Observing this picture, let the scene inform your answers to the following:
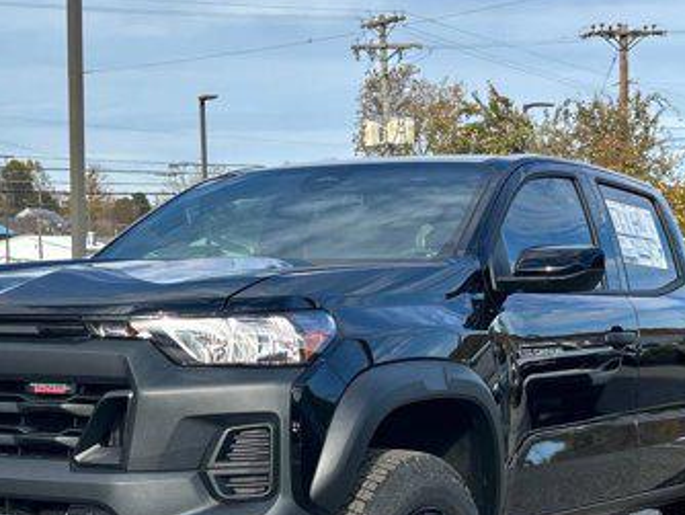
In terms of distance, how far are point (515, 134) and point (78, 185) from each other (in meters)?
16.0

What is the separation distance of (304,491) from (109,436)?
52cm

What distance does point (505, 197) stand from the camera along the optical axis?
538 cm

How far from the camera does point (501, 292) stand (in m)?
4.96

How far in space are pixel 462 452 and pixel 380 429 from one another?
0.48 metres

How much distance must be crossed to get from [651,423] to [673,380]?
0.92ft

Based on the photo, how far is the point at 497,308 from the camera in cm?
490

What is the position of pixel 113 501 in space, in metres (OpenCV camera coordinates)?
(-0.57, 0.61, 3.82)

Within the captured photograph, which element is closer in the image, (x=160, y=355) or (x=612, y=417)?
(x=160, y=355)

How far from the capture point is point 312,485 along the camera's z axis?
13.0 ft

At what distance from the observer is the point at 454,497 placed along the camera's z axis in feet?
14.5

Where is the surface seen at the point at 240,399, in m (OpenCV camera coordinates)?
(-0.26, 0.36, 3.89)

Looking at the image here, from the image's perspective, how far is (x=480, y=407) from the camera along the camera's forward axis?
4638mm

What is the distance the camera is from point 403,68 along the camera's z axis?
190 feet

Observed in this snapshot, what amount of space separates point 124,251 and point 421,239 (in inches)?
49.8

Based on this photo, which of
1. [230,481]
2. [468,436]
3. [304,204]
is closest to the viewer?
[230,481]

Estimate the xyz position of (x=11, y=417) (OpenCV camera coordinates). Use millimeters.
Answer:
(-883, 426, 4073)

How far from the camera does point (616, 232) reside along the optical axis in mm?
6158

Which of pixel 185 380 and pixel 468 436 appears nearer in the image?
pixel 185 380

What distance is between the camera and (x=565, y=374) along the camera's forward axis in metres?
5.23

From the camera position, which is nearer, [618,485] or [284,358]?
[284,358]

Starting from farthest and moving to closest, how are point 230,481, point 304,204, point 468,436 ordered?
point 304,204, point 468,436, point 230,481

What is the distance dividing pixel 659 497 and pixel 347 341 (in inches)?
95.2
